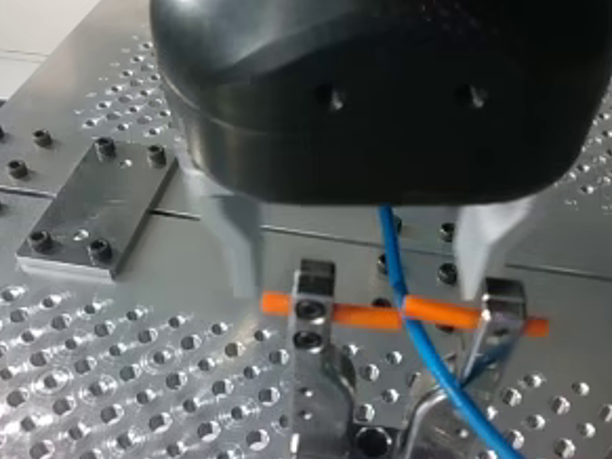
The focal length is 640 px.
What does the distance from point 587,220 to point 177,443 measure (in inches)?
9.67

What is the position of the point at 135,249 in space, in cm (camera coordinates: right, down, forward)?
(-8.6, 1.0, 32.5)

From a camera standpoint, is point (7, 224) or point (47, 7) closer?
point (7, 224)

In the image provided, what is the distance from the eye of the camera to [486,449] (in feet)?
0.820

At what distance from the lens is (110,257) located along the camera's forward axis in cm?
31.4

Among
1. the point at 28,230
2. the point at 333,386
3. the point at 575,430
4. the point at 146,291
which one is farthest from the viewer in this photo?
the point at 28,230

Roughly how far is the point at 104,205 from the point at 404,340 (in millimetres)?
174

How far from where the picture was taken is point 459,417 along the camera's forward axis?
0.106 m

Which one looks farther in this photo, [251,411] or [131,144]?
[131,144]

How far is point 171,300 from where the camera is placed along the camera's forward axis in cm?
30.2

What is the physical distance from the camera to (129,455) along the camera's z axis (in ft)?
0.805

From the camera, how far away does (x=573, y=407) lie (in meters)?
0.265

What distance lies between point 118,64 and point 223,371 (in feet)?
0.889

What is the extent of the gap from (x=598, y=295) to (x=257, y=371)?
6.70 inches

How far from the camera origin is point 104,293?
0.997 ft

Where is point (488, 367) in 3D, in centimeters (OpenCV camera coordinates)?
(2.7, 2.1, 9.4)

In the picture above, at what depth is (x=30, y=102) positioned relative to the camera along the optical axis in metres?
0.418
